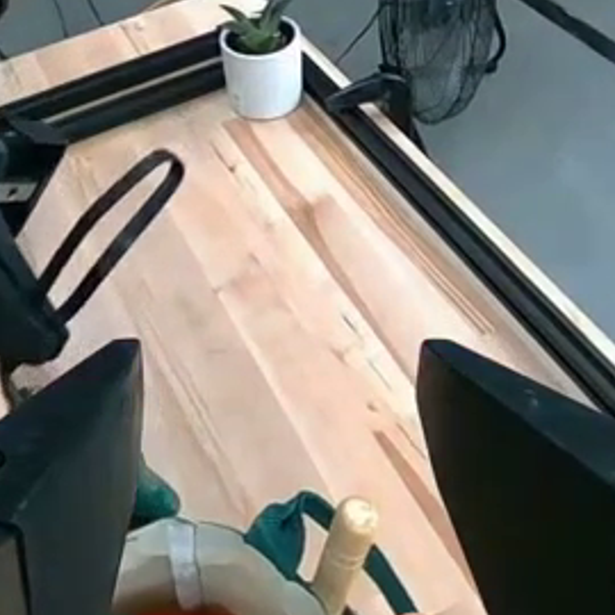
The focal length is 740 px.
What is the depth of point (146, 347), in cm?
56.1
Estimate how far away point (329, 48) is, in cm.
221.2
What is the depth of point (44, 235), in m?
0.652
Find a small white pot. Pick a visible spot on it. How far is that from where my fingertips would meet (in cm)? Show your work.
Where the fingertips would meet: at (296, 364), depth ≈ 10.9 cm
Small white pot: at (263, 76), depth ≈ 68.9 cm
Forward = object depth - fingertip depth = 68.9 - 10.9 = 58.0 cm
Right of the fingertips ≈ 2.5 cm
Down from the fingertips ≈ -17.0 cm
Total distance = √(forward² + right² + down²) = √(58.0² + 2.5² + (-17.0)²) = 60.5 cm
